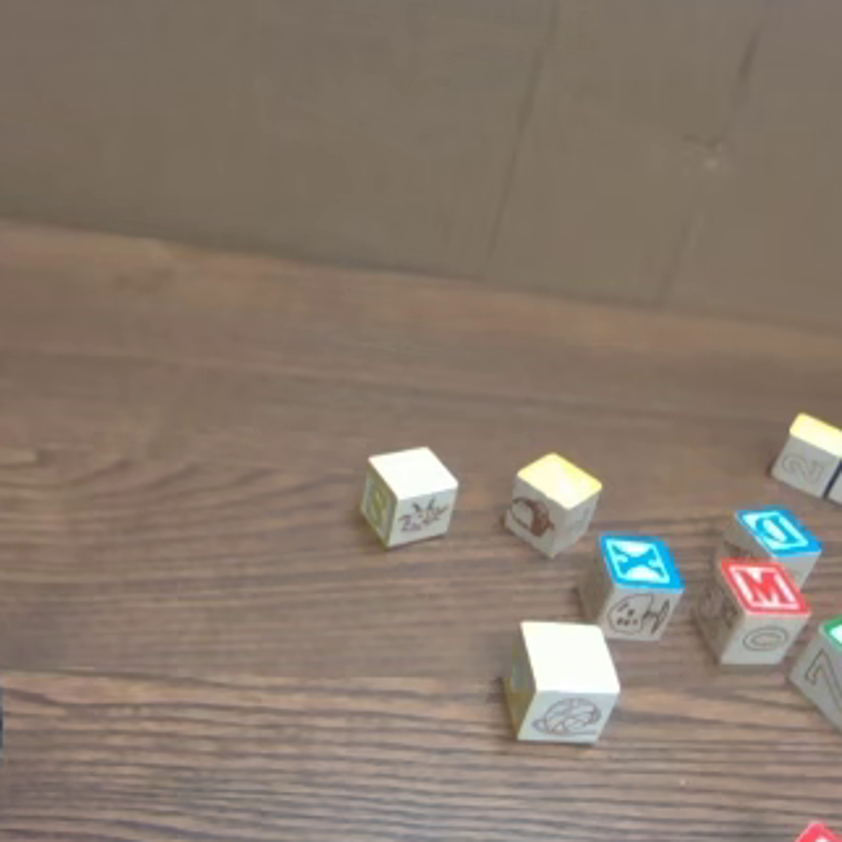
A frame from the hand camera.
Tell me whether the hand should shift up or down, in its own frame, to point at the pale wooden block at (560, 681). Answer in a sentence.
In the gripper frame, the vertical direction toward the pale wooden block at (560, 681) is down.
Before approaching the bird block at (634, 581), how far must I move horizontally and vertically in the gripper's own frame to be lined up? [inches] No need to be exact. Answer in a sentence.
Aligning the claw with the bird block at (634, 581) in the tool frame takes 3 inches right and 6 inches down.
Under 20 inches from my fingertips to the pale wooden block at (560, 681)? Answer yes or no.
yes
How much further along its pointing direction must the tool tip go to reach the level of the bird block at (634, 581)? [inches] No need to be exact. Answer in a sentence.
Ignoring sideways offset, the bird block at (634, 581) is ahead of the fingertips along the gripper's pointing direction by 8 inches.
